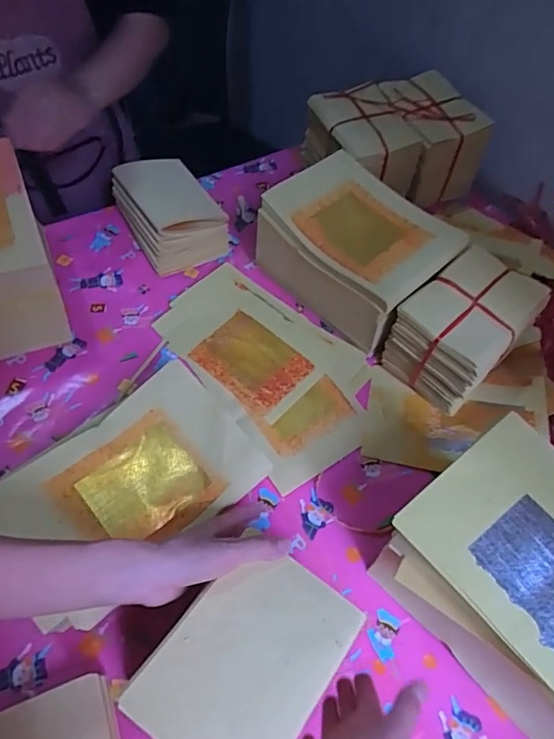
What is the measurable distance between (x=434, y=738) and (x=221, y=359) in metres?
0.479

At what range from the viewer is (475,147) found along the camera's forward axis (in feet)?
2.648

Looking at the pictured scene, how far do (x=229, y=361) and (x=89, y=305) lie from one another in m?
0.222

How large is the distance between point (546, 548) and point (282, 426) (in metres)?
0.320

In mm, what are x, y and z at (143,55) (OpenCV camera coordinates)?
(-194, -455, 742)

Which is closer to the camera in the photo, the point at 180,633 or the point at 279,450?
the point at 180,633

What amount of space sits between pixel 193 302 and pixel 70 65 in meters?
0.380

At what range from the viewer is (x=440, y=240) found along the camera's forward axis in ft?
2.127

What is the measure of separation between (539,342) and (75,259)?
692 mm

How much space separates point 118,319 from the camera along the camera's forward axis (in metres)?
0.724

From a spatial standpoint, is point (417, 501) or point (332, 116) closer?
point (417, 501)

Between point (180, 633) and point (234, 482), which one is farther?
point (234, 482)

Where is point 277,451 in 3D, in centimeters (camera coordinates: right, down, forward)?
(0.0, 10.2, 63.5)

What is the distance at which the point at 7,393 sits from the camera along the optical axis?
655mm

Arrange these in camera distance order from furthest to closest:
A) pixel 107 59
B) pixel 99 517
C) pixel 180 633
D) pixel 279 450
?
pixel 107 59
pixel 279 450
pixel 99 517
pixel 180 633

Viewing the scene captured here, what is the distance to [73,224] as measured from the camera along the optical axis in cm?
80.6

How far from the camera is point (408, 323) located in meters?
0.618

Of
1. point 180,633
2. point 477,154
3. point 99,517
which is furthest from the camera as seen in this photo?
point 477,154

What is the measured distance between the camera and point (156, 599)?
39.5 cm

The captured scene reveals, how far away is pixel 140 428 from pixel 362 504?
276mm

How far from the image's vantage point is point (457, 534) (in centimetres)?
43.5

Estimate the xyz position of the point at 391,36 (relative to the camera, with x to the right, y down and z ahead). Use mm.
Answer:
(301, -876, 1348)

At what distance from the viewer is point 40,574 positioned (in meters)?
0.351
